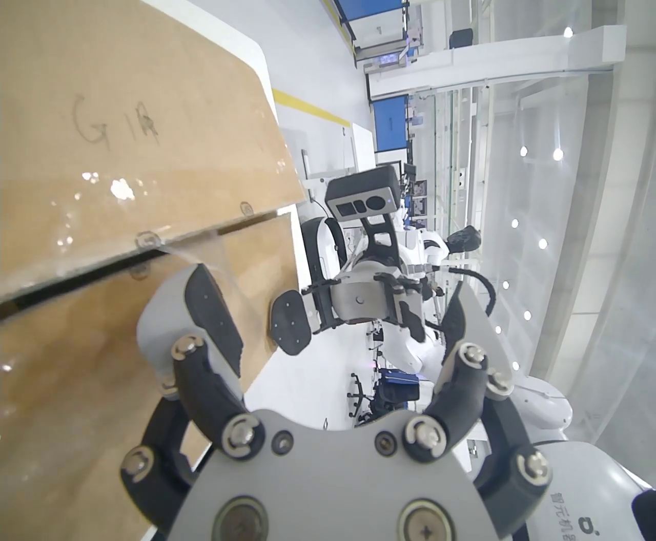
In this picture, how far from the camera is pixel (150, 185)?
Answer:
approximately 9.8cm
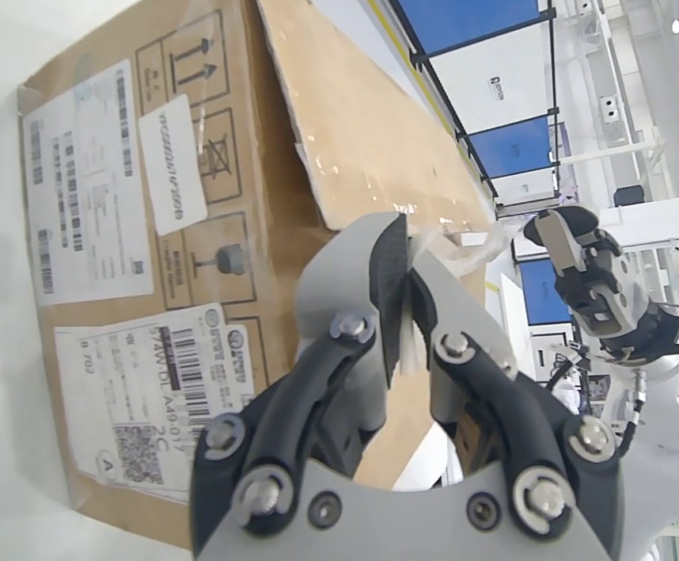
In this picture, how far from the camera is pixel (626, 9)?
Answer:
approximately 478.8cm
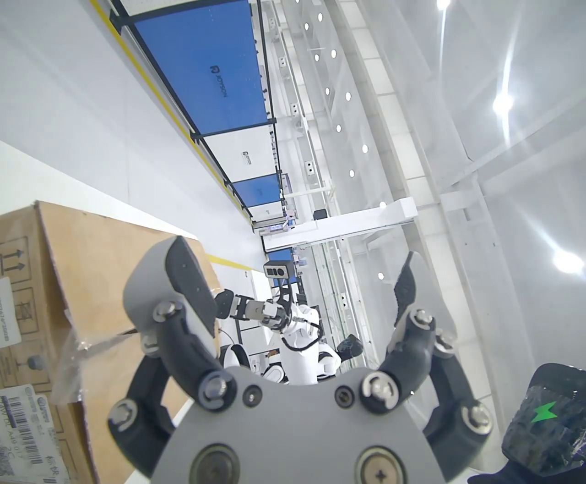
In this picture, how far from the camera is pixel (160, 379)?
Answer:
approximately 7.7cm
